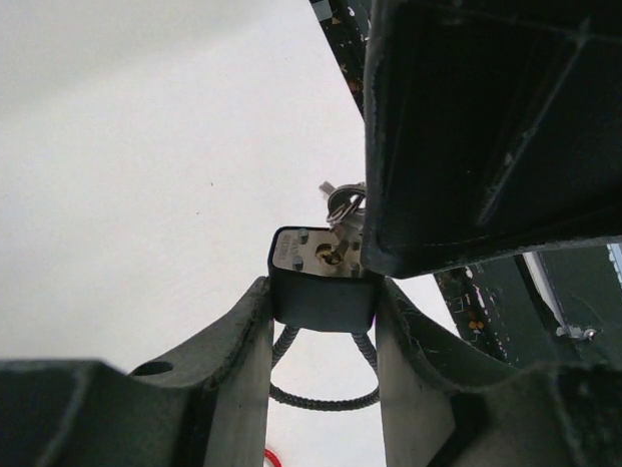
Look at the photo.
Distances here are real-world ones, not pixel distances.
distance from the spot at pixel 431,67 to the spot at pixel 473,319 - 33.1 cm
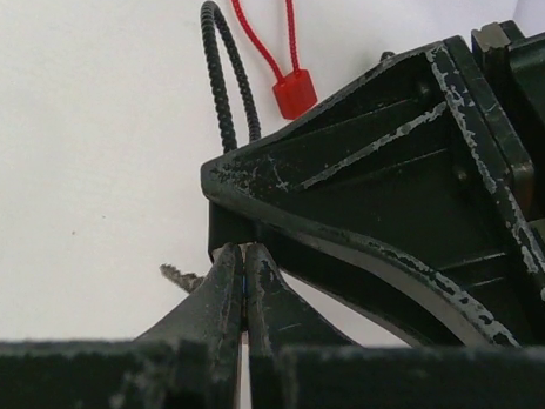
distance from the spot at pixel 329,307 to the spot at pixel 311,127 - 43.4 cm
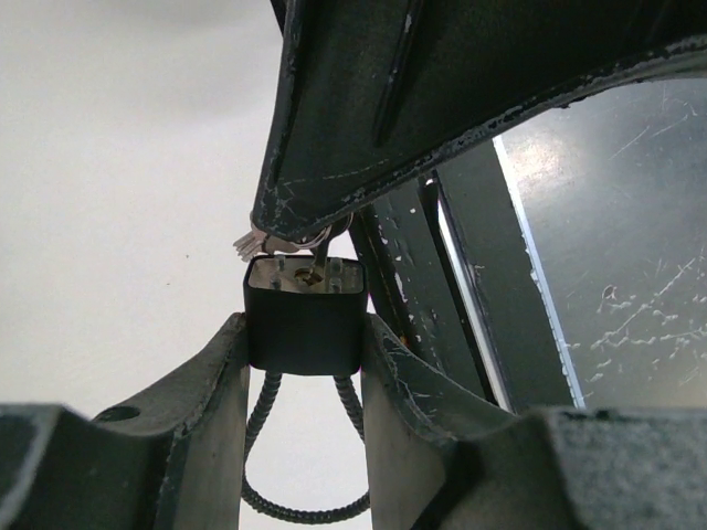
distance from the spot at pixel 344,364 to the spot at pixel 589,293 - 36.1 cm
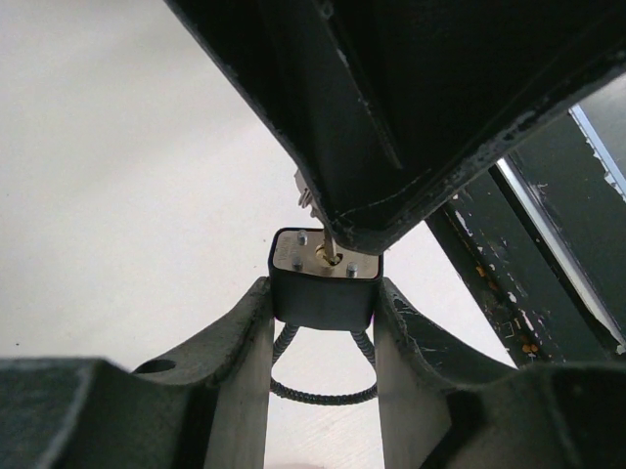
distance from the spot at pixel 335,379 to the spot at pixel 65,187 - 27.0 cm
